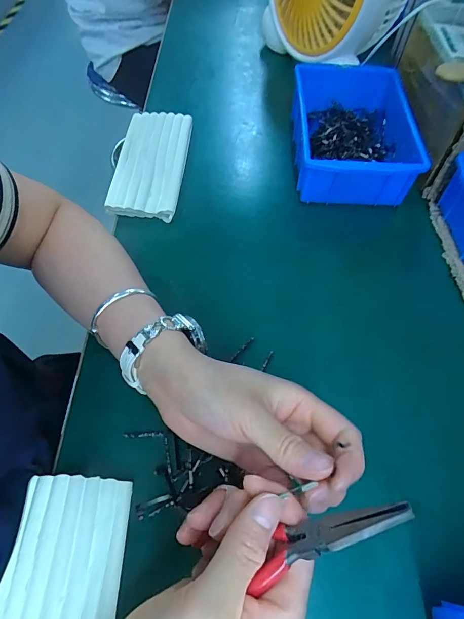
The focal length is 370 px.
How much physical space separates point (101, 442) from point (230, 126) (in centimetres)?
44.0

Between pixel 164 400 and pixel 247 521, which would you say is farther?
pixel 164 400

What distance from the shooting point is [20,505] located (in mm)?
260

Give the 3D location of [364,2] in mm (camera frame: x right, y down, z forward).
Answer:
(149, -344, 415)

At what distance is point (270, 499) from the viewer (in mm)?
188

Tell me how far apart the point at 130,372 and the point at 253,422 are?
0.345ft

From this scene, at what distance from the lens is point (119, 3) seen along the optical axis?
91.8 centimetres

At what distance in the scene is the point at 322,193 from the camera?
0.434m

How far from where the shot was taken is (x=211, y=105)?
559 mm

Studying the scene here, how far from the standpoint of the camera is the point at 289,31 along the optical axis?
23.40 inches

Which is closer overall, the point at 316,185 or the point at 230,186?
the point at 316,185

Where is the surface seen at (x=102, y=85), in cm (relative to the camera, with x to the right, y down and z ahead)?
(-41.1, -71.0, 117.5)

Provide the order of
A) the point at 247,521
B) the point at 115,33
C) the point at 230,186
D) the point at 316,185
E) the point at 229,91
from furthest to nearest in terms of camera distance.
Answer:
1. the point at 115,33
2. the point at 229,91
3. the point at 230,186
4. the point at 316,185
5. the point at 247,521

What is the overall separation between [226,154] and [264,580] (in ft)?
1.536

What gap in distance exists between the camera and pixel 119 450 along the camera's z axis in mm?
290

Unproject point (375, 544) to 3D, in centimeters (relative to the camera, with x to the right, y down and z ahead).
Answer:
(10.5, 17.2, 27.1)

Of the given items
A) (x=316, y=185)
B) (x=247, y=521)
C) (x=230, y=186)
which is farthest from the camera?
(x=230, y=186)

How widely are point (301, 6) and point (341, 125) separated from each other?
232mm

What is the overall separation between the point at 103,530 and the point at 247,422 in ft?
0.459

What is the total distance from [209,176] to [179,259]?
130 mm

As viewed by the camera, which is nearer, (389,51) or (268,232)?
(268,232)

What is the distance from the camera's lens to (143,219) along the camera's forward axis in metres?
0.426

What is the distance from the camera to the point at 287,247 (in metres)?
0.433
